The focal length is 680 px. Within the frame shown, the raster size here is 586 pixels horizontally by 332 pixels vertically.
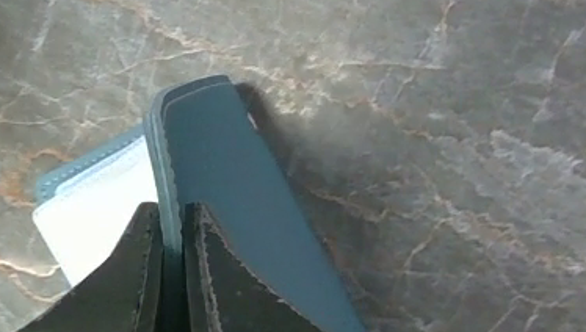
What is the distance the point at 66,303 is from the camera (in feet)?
0.283

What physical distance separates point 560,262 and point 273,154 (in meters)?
0.075

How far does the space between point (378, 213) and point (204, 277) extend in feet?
0.305

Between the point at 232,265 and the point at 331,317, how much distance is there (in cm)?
7.5

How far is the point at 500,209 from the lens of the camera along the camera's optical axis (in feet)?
0.580

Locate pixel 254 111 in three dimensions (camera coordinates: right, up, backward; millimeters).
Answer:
(-11, 15, -194)

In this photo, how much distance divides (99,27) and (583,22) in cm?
13.5

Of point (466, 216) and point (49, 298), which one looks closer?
point (466, 216)

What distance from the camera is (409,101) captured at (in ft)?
0.600

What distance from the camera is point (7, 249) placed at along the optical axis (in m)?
0.217

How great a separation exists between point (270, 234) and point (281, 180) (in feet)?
0.063

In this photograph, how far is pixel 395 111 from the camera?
0.184 meters

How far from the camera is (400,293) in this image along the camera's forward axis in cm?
18.3

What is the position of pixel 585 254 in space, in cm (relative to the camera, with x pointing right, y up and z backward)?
(6.7, -2.1, -17.2)

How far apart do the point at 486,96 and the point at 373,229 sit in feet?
0.145

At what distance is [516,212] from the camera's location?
17.6 centimetres

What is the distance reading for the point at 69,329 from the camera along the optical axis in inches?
3.03

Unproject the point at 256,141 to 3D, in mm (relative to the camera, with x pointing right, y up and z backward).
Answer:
(-10, 7, -185)

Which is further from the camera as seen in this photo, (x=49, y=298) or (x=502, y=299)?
(x=49, y=298)

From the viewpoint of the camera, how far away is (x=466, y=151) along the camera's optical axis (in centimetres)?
17.9

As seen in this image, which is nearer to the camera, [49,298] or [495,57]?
[495,57]
